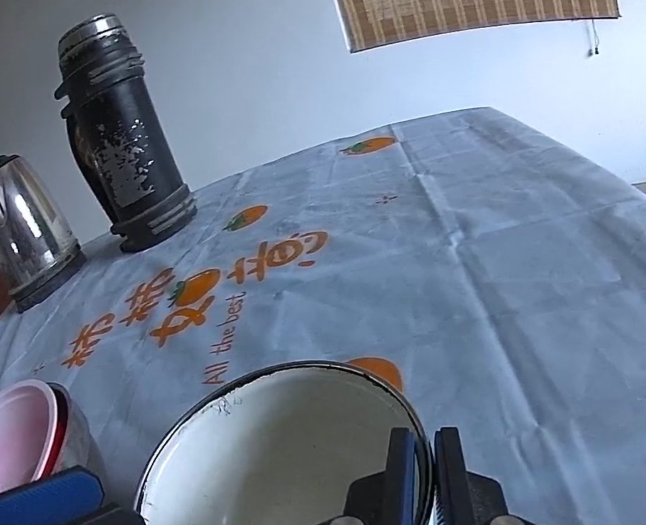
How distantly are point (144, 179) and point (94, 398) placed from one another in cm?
33.0

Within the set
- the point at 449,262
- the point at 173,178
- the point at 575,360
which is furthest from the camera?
the point at 173,178

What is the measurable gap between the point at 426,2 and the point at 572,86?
2.353 feet

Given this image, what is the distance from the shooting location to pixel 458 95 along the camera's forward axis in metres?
1.661

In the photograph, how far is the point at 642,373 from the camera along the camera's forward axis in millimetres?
150

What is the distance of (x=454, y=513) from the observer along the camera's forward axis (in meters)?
0.073

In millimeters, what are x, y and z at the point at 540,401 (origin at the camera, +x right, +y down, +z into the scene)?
(92, 58, 162)

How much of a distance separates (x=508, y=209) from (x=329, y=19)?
61.49 inches

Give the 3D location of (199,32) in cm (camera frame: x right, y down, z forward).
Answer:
(-55.4, -95.5, 159.5)

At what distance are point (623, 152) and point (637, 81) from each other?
363 mm

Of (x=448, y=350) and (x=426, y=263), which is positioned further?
(x=426, y=263)

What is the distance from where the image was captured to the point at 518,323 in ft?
0.686

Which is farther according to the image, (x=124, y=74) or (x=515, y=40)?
(x=515, y=40)

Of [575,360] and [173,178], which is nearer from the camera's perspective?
[575,360]

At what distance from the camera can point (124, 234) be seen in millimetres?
586

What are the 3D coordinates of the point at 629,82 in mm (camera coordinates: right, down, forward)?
(1297, -879, 1494)

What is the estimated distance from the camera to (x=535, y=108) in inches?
64.36

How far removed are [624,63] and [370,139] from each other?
63.58 inches

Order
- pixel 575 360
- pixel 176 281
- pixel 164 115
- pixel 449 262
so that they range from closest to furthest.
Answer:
1. pixel 575 360
2. pixel 449 262
3. pixel 176 281
4. pixel 164 115

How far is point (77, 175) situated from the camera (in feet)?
6.305

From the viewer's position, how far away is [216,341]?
0.965ft

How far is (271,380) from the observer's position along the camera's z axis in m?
0.164

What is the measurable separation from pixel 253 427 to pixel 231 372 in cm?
10.0
